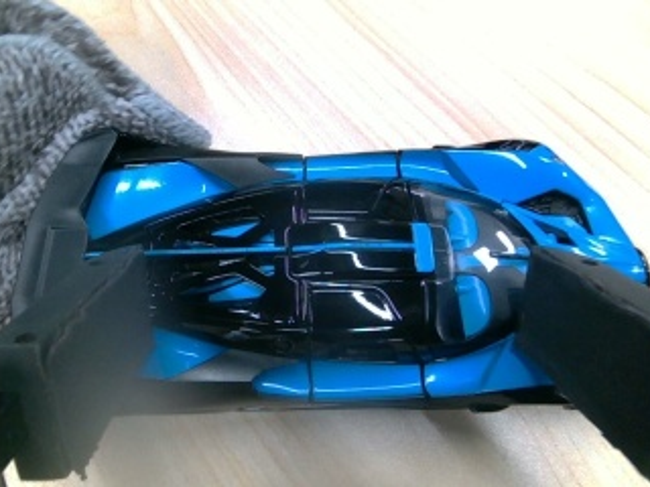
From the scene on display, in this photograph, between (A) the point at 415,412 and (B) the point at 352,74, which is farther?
(B) the point at 352,74

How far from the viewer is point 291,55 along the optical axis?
0.162 metres

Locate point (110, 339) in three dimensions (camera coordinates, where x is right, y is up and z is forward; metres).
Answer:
(-0.034, -0.015, 0.068)

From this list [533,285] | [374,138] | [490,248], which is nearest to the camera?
[533,285]

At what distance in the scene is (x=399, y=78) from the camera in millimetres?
159

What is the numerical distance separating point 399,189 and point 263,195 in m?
0.033

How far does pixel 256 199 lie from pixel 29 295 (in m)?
0.052

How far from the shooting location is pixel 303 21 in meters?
0.168

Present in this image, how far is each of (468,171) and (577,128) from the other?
6.3 cm

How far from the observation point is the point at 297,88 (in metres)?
0.156

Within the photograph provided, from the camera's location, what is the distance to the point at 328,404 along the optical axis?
0.099 meters

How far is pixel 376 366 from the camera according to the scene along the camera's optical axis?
0.318 feet

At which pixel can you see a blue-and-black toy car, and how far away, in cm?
(342, 279), 9.4 cm

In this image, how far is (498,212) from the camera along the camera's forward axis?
0.114m

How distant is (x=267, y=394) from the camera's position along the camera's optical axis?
94 millimetres

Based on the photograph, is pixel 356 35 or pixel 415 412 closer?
pixel 415 412

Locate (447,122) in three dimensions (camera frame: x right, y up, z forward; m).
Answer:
(0.041, 0.041, 0.152)

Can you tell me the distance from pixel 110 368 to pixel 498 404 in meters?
0.079
